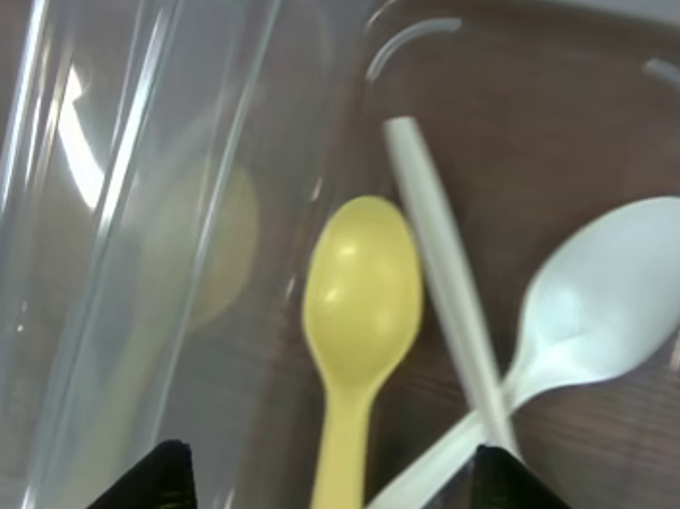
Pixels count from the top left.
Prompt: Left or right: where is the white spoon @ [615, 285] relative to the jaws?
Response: Right.

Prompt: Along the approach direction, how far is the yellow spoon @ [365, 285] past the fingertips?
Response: 84 millimeters.

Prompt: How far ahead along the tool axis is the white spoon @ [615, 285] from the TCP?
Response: 75 millimeters.

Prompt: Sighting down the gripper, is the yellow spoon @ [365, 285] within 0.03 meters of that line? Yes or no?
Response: Yes.

